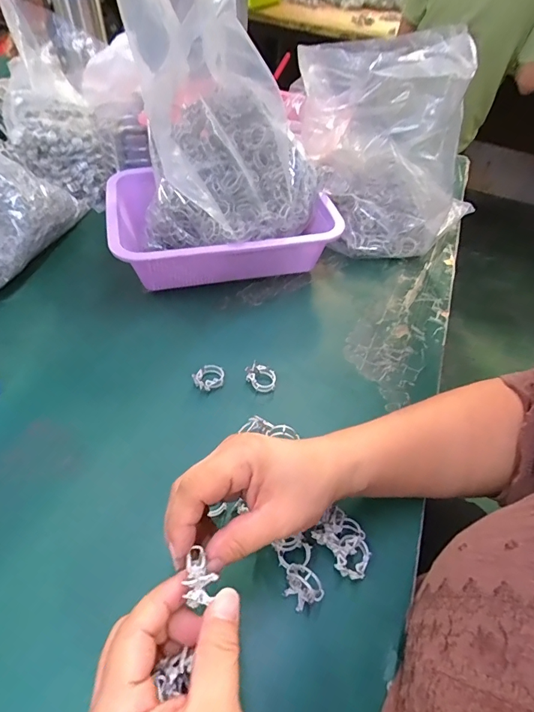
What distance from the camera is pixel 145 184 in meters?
0.537

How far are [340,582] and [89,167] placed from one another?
593 millimetres

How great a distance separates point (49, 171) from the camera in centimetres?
57.0

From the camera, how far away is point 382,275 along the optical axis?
544 mm

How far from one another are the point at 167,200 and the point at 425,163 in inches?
12.18

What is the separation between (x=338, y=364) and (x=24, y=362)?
31.6 centimetres

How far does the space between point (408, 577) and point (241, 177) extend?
42.3cm

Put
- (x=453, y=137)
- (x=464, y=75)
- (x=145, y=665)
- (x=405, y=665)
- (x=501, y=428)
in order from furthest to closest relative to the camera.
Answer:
(x=453, y=137) → (x=464, y=75) → (x=501, y=428) → (x=405, y=665) → (x=145, y=665)

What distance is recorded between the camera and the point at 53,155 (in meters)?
0.558

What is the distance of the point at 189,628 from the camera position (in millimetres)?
221

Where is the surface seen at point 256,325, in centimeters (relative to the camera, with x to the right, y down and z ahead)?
(-1.2, -3.5, 46.6)

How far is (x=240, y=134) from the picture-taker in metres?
0.464

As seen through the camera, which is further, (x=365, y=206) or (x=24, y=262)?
(x=365, y=206)

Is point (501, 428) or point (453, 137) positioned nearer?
point (501, 428)

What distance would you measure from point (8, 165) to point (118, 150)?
13.3 cm

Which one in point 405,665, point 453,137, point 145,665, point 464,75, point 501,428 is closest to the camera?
point 145,665

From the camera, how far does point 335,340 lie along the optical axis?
46.1 centimetres

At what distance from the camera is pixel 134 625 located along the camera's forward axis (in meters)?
0.200

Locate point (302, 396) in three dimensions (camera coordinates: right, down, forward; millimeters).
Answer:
(35, 40, 416)

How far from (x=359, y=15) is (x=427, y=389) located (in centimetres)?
132.2

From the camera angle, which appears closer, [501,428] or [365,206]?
[501,428]

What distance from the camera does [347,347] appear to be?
1.502 feet

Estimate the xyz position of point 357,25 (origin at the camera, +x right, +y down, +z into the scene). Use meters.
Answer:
(0.261, -0.954, 1.205)
